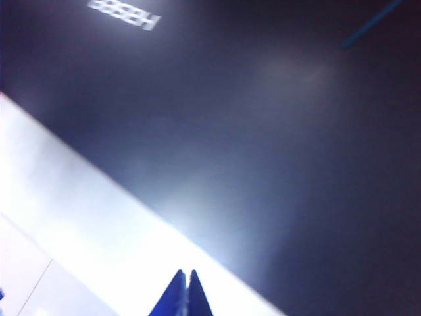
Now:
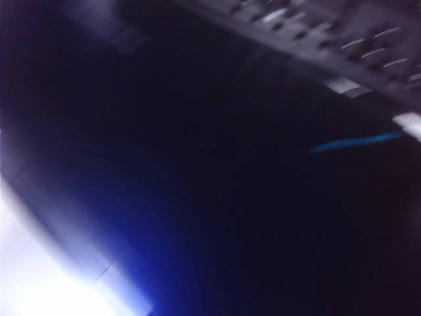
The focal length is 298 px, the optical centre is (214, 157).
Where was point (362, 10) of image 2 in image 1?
out of view
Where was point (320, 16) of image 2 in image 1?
out of view
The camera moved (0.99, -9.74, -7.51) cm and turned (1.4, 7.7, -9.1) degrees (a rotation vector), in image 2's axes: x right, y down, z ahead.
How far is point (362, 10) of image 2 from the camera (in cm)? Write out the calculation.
In image 1: out of view, so can't triangulate
Estimated depth ≈ 24.7 cm
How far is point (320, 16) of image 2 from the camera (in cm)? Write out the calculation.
In image 1: out of view, so can't triangulate
Estimated depth ≈ 25.9 cm
